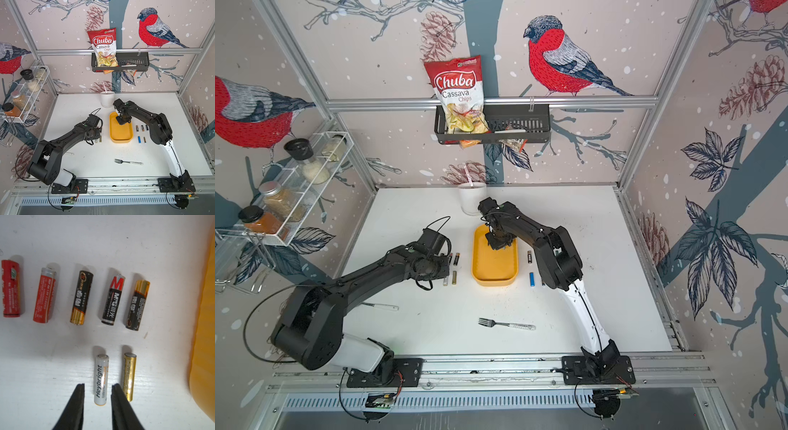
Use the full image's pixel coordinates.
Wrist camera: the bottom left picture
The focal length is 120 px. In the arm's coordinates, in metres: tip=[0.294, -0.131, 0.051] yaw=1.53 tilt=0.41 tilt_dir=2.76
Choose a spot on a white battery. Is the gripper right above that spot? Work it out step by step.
White battery: pixel (101, 379)
Spot straight below the gripper: (95, 369)
Error right in the image ≈ 0.006 m
Error up in the image ≈ -0.010 m
Image right, in the arm's axes = (cos(yaw), sin(yaw)) = (cos(1.53), sin(1.53)) = (0.041, 0.999)
Image up, in the arm's axes = (-sin(yaw), cos(yaw)) = (-0.999, 0.041)
Move = error right * image right + error up * image up = 0.006 * (0.041, 0.999) + (-0.010) * (-0.999, 0.041) = (0.010, 0.006) m
Goal = tip + move = (0.294, -0.131) + (0.010, 0.006) = (0.304, -0.125) m
Distance to move = sqrt(0.010^2 + 0.006^2) = 0.012 m
Lined up (within 0.02 m)? 0.012 < 0.02, so yes
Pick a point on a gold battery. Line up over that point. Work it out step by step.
Gold battery: pixel (129, 376)
Spot straight below the gripper: (95, 369)
Error right in the image ≈ 0.036 m
Error up in the image ≈ -0.009 m
Image right, in the arm's axes = (cos(yaw), sin(yaw)) = (cos(1.53), sin(1.53)) = (0.041, 0.999)
Image up, in the arm's axes = (-sin(yaw), cos(yaw)) = (-0.999, 0.041)
Move = error right * image right + error up * image up = 0.036 * (0.041, 0.999) + (-0.009) * (-0.999, 0.041) = (0.010, 0.036) m
Goal = tip + move = (0.294, -0.131) + (0.010, 0.036) = (0.304, -0.095) m
Distance to move = sqrt(0.010^2 + 0.036^2) = 0.037 m
Lined up before the move (within 0.02 m)? 0.037 >= 0.02, so no
